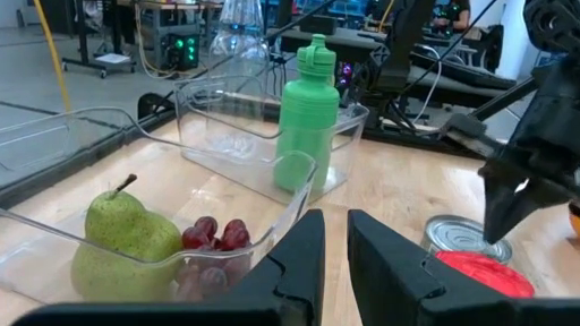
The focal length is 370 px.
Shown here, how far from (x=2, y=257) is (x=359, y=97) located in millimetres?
596

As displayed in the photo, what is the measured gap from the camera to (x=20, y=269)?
280mm

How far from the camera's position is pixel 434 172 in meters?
0.617

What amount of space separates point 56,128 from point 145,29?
15.146 feet

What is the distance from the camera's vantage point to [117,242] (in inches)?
10.04

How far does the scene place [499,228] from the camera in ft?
1.134

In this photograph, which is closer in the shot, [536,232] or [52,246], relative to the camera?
[52,246]

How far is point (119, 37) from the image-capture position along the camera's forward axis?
14.271ft

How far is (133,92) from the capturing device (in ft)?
11.943

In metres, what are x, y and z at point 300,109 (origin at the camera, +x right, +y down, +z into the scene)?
(0.013, -0.065, 0.443)

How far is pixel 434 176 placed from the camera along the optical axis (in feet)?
1.991

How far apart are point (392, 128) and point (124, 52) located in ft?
14.937

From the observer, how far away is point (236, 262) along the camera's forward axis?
22.2 cm

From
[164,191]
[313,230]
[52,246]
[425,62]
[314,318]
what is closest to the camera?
[314,318]

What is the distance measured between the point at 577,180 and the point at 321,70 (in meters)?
0.280

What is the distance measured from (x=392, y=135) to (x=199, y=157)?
0.384 meters

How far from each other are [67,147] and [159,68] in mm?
4378

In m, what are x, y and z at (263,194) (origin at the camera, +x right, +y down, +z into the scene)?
(-0.034, 0.041, 0.482)

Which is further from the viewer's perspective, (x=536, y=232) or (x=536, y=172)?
(x=536, y=232)

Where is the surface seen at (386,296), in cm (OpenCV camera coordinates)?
(1.9, 2.6, 7.2)

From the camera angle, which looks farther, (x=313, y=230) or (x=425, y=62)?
(x=425, y=62)

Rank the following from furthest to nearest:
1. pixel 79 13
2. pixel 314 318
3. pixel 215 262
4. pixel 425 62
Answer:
1. pixel 79 13
2. pixel 425 62
3. pixel 215 262
4. pixel 314 318

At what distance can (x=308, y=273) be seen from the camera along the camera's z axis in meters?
0.068
